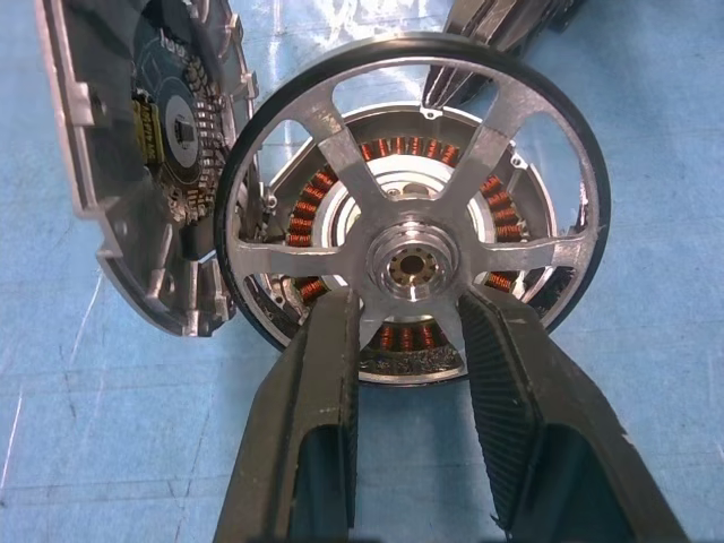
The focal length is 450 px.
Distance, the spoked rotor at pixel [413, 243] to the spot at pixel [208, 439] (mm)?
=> 113
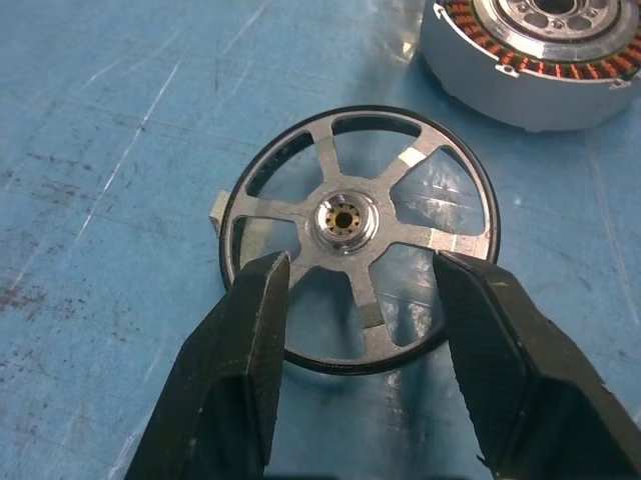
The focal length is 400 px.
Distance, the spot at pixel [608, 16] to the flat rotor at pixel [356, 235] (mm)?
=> 128
